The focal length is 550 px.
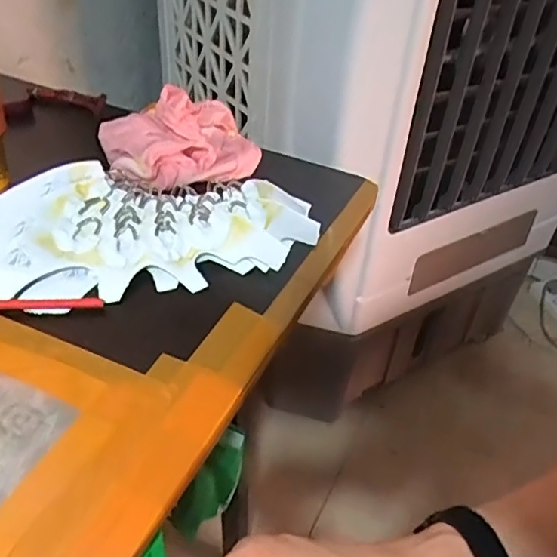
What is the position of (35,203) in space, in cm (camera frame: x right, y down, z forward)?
(-19.5, -6.0, 44.3)

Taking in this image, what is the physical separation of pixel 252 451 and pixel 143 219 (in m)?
0.688

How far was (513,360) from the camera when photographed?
3.897 ft

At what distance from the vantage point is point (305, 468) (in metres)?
1.053

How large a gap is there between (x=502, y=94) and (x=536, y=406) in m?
0.703

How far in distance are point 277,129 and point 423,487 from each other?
768 millimetres

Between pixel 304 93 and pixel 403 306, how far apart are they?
1.388 feet

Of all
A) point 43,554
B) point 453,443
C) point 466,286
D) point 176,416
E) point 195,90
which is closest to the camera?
point 43,554

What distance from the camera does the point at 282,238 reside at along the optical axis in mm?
449

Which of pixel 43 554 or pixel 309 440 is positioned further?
pixel 309 440

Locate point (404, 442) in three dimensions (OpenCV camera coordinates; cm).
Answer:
(25.4, 33.0, 111.1)

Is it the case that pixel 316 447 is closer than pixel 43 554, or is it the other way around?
pixel 43 554

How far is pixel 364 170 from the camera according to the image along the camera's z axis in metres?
0.695

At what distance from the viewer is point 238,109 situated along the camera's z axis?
0.739m

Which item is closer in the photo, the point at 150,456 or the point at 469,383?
the point at 150,456

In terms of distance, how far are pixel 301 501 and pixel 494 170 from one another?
2.218 ft

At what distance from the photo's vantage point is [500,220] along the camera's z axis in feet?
2.946

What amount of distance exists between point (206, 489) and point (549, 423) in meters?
0.803

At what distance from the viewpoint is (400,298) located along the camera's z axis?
89.0cm

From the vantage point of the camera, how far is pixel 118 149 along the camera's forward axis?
0.515 metres

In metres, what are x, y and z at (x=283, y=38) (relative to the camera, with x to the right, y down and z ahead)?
(0.005, -0.265, 0.611)

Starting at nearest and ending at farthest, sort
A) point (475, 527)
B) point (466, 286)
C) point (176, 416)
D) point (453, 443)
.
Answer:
point (475, 527), point (176, 416), point (466, 286), point (453, 443)

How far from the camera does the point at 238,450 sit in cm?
61.2
